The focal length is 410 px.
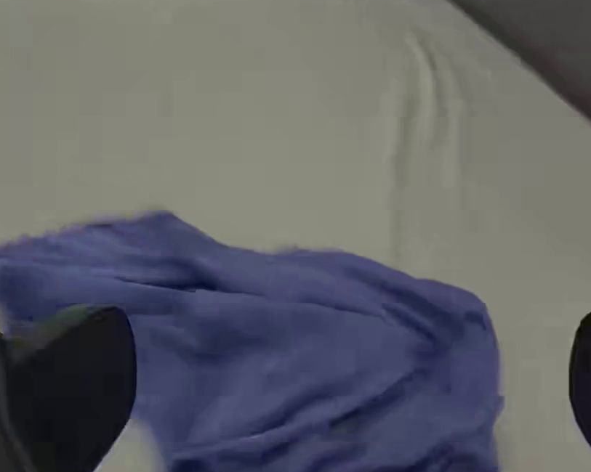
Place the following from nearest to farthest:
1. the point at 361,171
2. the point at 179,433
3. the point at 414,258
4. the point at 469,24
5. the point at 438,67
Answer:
the point at 179,433, the point at 414,258, the point at 361,171, the point at 438,67, the point at 469,24

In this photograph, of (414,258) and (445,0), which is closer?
(414,258)

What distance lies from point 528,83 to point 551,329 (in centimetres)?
58.5

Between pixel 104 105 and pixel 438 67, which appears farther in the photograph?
pixel 438 67

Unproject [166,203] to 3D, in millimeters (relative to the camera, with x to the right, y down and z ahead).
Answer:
(-116, -25, 364)

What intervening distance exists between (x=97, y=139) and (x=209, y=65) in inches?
7.68

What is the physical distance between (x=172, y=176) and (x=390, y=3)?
2.356 feet

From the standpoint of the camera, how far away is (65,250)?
0.30 meters

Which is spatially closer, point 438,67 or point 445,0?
point 438,67

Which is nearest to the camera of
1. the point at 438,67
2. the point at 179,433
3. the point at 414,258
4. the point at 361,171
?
the point at 179,433

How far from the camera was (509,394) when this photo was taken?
31.0cm

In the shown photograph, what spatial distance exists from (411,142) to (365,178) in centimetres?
10.5

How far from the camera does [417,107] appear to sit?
55.0 cm

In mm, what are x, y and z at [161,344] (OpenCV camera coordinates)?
(-88, 74, 265)

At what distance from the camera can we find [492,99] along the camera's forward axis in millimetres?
623

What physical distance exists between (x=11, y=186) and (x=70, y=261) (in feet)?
0.35

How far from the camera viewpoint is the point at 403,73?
1.996 ft

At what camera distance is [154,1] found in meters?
0.58

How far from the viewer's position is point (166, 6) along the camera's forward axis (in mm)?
582

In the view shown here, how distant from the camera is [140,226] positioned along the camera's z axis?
331 millimetres

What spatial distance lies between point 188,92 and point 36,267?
0.912 feet

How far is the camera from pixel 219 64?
1.680 ft

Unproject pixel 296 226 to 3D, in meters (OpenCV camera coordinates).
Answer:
(0.001, -0.009, 0.382)
